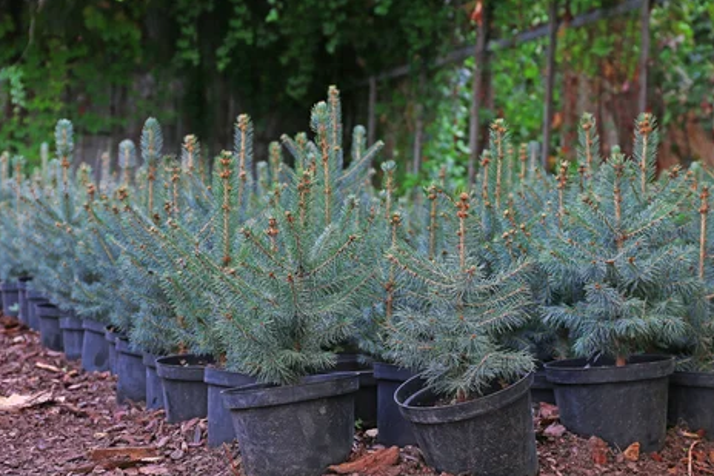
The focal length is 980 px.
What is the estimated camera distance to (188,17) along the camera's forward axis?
10.8 m

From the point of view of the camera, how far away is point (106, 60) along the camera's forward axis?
1076 centimetres

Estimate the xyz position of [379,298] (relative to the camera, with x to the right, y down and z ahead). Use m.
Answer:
(0.07, 0.18, 2.87)

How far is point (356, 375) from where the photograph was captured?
2.66 m

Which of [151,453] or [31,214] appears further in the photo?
[31,214]

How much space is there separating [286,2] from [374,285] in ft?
27.8

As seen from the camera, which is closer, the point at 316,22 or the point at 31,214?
the point at 31,214

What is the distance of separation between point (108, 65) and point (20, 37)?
3.05 feet

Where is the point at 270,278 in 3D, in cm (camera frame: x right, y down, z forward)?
(-23, 10, 256)

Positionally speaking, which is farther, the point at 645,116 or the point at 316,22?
the point at 316,22

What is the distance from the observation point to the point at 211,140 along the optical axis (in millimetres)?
11268

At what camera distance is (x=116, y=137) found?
10781mm

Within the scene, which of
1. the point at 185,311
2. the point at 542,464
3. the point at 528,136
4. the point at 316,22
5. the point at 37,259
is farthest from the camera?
the point at 316,22

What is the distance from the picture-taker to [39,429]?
3418 mm

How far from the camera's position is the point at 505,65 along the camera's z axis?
7773 millimetres

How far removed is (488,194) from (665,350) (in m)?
0.73

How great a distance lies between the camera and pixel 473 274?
7.98 ft

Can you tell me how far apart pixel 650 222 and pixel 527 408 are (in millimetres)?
596

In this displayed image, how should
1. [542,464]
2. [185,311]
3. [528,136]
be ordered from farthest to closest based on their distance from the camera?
[528,136]
[185,311]
[542,464]

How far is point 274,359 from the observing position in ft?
8.44

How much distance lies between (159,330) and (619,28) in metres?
4.34

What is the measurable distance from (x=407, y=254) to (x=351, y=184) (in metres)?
1.21

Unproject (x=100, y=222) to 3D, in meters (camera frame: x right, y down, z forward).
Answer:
(-0.99, -0.06, 3.84)
